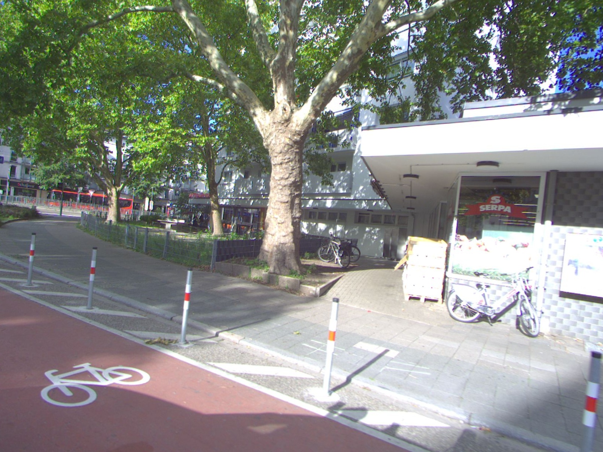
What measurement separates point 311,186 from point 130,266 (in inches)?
741

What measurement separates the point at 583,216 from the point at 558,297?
1.49m

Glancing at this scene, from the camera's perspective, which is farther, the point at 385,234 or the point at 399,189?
the point at 385,234

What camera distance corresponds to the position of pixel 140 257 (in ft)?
38.2

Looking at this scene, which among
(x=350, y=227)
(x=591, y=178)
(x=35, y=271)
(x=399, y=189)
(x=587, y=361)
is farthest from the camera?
(x=350, y=227)

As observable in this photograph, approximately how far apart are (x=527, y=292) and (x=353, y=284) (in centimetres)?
400

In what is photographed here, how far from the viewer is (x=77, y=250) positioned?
1159 cm

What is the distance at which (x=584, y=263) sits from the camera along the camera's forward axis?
265 inches

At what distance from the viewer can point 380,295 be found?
8.89 metres

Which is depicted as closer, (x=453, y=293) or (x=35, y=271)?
(x=453, y=293)

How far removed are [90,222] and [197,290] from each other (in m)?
14.4

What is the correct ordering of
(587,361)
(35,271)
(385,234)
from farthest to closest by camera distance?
(385,234), (35,271), (587,361)

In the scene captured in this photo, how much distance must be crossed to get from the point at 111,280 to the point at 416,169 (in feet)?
22.9

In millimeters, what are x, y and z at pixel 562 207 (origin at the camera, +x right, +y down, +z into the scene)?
(4894, -331, 7240)

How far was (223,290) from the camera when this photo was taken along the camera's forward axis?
770cm

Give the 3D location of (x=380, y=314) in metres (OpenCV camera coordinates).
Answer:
(1.54, 1.68, 7.34)

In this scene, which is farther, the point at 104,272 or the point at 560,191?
the point at 104,272

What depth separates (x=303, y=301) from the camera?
771cm

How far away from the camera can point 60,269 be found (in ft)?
26.9

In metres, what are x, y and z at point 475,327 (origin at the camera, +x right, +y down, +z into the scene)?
(3.23, 1.83, 7.03)

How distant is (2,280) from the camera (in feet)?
22.1

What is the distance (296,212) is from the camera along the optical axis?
927 cm

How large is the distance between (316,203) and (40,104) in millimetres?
16547
